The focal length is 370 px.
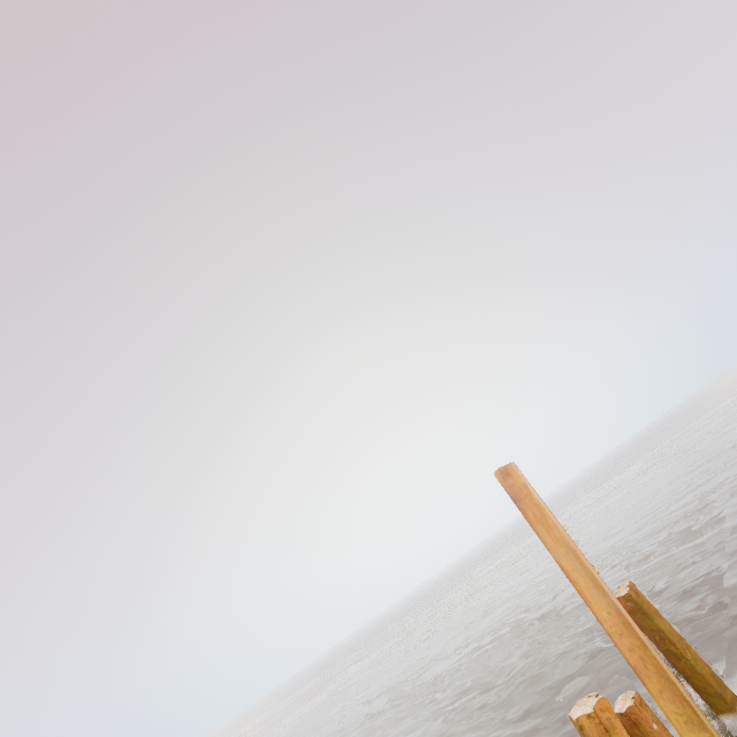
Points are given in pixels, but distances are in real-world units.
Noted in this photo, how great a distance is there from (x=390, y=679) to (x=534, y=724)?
30987mm

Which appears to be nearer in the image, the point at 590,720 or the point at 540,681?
the point at 590,720

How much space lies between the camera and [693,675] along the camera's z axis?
266 inches

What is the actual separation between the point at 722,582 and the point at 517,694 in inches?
360

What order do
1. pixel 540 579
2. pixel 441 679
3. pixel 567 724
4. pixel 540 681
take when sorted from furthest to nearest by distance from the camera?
pixel 540 579 → pixel 441 679 → pixel 540 681 → pixel 567 724

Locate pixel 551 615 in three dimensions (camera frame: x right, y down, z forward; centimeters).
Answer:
(1114, 1508, 2250)

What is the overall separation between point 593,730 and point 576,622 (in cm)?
1959

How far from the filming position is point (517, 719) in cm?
1370

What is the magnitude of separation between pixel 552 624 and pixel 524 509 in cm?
2173

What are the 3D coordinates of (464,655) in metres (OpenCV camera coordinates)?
(7.04, 21.04, 26.98)

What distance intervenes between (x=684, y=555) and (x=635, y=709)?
18249mm

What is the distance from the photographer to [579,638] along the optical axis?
16688 millimetres

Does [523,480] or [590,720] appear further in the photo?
[523,480]

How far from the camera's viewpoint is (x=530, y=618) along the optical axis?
2472 centimetres

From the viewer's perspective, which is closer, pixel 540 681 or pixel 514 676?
pixel 540 681

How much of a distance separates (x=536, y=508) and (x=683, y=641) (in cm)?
531

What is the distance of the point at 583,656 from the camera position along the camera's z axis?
48.7ft

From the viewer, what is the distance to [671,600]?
566 inches

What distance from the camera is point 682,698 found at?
3.91 metres

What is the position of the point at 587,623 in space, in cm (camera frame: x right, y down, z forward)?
(1052, 1223, 1767)

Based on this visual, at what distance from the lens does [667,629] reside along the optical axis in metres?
7.02

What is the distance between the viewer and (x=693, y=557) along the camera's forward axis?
16.7 m

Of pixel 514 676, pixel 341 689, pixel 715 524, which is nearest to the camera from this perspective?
pixel 514 676
